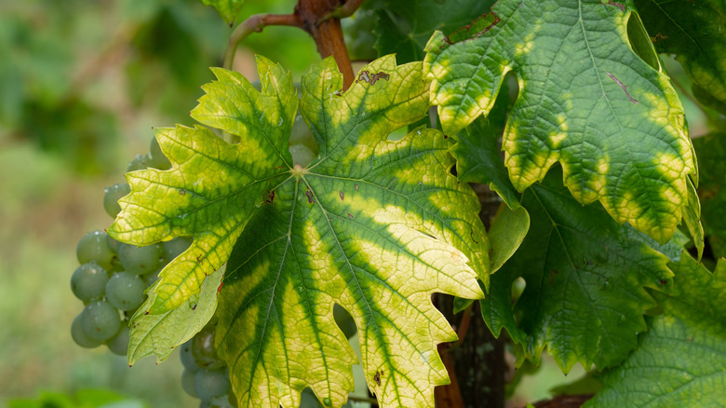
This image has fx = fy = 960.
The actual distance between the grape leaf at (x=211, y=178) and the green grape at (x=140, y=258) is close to 61 mm.
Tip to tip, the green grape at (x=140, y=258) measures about 15 mm.
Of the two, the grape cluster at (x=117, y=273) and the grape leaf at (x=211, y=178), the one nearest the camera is the grape leaf.
